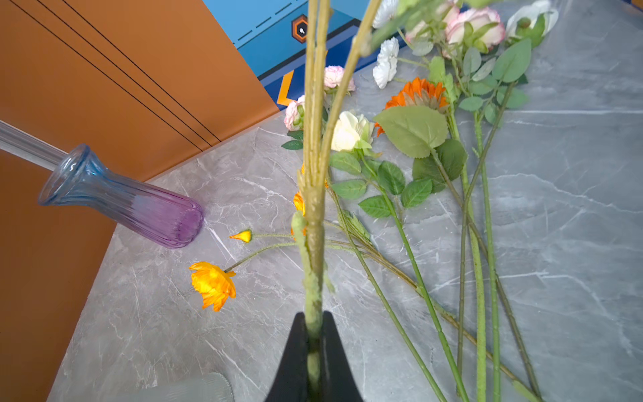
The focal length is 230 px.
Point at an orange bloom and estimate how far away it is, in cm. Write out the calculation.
Pixel: (213, 283)
Edges: (212, 264), (213, 309)
Size in the image = sqrt((213 - 212)^2 + (309 - 264)^2) = 45 px
Physical size: about 4.8 cm
Depth = focal length * physical size / size in the image = 230 * 4.8 / 45 = 24.5 cm
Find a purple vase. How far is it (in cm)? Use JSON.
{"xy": [163, 215], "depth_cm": 43.4}
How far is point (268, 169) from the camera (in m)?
0.47
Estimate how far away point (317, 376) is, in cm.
7.3
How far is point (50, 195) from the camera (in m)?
0.32
